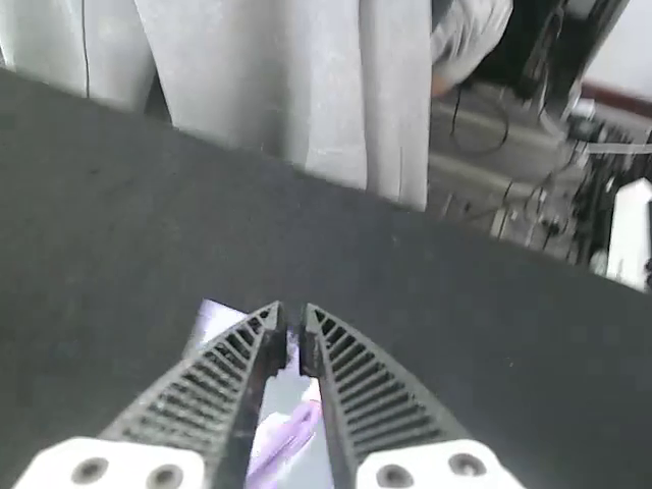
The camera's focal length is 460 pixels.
What's the distance to the point at (267, 18) from the camera position? [millimetres] Just the number. -> 464
In three-dimensional space, how far apart are the point at (260, 30) and the point at (515, 258)? [millimetres] Just the number. -> 331
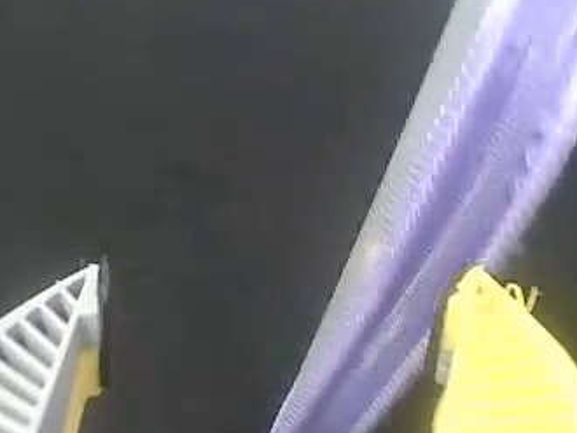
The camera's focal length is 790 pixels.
What's the distance to the point at (301, 250) from the camera position? [millimetres] Just the number. -> 340
In three-dimensional space, how far apart are the point at (166, 390) and the point at (242, 112)? [millimetres] Just the number. -> 147
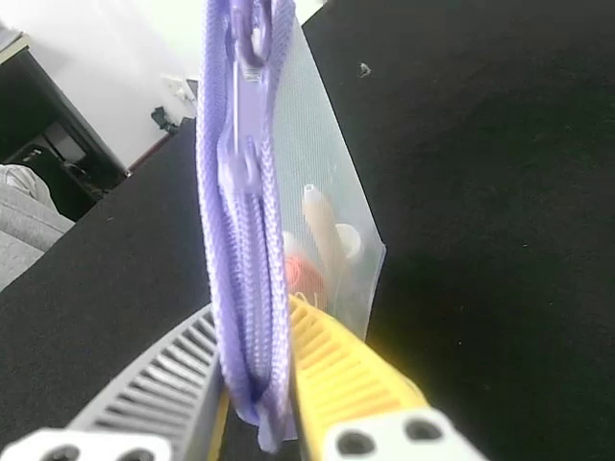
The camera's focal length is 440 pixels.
What's the distance to the point at (469, 54) from the camera position? [millimetres] Just the number. -> 410
In three-dimensional space, how far apart are the point at (533, 84) and the point at (609, 428)? [millimetres] Just the number. -> 266
